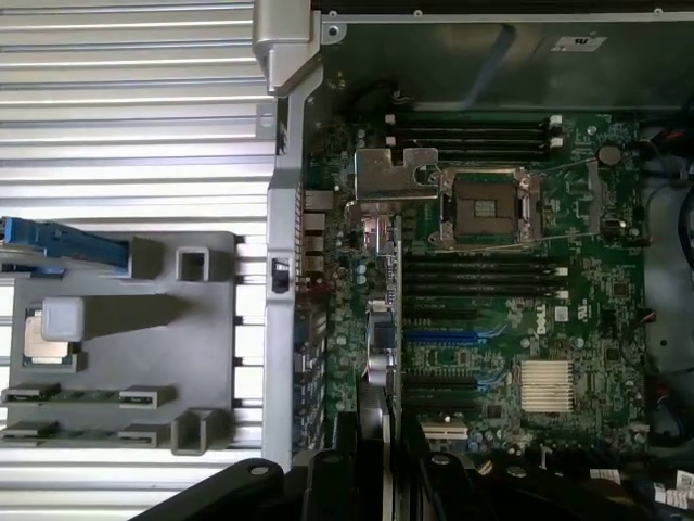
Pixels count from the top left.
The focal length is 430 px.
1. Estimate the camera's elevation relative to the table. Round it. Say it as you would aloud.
Forty centimetres.
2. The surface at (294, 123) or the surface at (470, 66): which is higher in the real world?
The surface at (294, 123).
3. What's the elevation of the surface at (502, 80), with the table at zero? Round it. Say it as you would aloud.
Six centimetres.
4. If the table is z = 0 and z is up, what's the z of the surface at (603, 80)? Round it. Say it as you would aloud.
Seven centimetres.
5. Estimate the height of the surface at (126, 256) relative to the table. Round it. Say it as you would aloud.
Four centimetres.
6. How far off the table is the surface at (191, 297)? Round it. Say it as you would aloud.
Zero centimetres.
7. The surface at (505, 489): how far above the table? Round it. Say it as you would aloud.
Thirty centimetres.
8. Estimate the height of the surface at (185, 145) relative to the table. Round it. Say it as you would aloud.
Zero centimetres.
